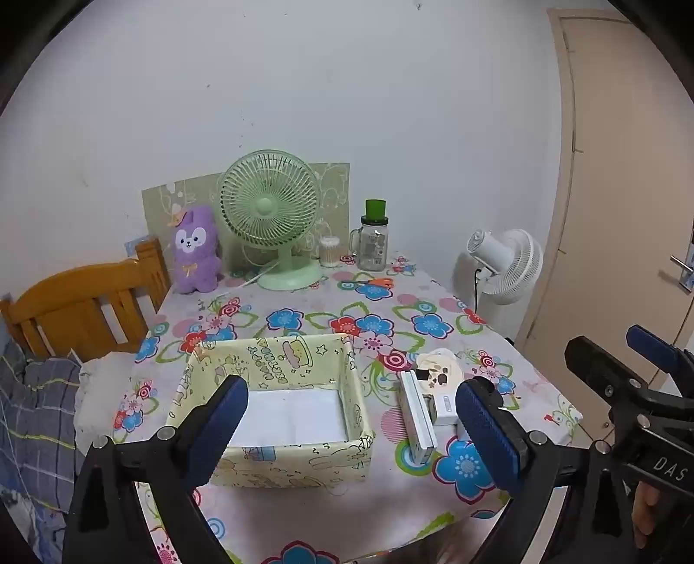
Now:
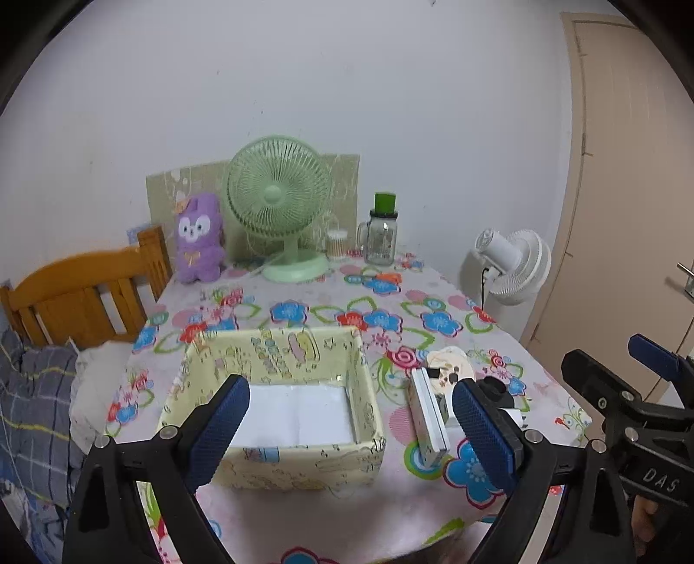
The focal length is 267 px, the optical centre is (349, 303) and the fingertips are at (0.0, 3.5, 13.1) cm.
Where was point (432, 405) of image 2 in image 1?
[420, 405]
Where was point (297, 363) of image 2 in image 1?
[292, 369]
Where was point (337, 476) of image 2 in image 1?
[330, 473]
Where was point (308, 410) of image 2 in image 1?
[302, 412]
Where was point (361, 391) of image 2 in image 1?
[351, 393]
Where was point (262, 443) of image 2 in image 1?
[260, 443]
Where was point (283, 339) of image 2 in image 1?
[278, 347]
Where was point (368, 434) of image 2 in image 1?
[357, 433]
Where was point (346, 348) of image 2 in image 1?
[337, 353]
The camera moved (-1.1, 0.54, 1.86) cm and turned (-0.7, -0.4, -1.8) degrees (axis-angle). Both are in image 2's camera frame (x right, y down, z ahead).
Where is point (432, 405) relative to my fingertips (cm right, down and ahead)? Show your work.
Same point in image 1: (420, 405)
Lens distortion: too large to triangulate
Depth ~ 27.6 cm
Right of the camera ~ 9.3 cm
Down from the camera ~ 11.5 cm
From the fingertips = (right, down, depth) - fingertips = (9.3, 11.5, 27.6) - (0.0, 3.5, 13.1) = (9.3, 8.0, 14.5) cm
Would closing now pinch that exact spot? no
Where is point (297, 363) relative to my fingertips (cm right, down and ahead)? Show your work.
Same point in image 1: (292, 369)
Lens distortion: small
Corrected for the turn = (292, 369) rotated by (0.7, 0.4, 1.8) degrees = (292, 364)
Parallax in x = 292 - 297 = -5 px, too small to triangulate
Depth ~ 31.6 cm
Right of the camera ~ -6.3 cm
Down from the camera ~ 7.3 cm
From the fingertips = (right, down, depth) - fingertips = (-6.3, 7.3, 31.6) - (0.0, 3.5, 13.1) = (-6.3, 3.8, 18.5) cm
Would closing now pinch that exact spot? no
